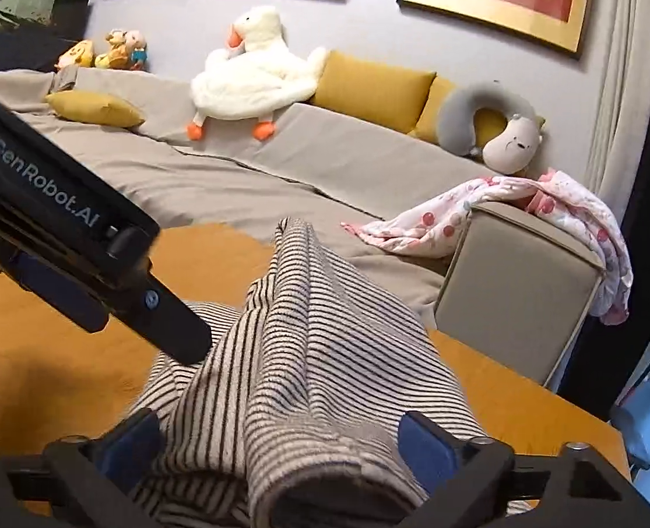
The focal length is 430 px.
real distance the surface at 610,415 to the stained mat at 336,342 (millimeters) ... not in frame
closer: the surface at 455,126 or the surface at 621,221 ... surface at 621,221
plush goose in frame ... Y
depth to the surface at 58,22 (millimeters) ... 1963
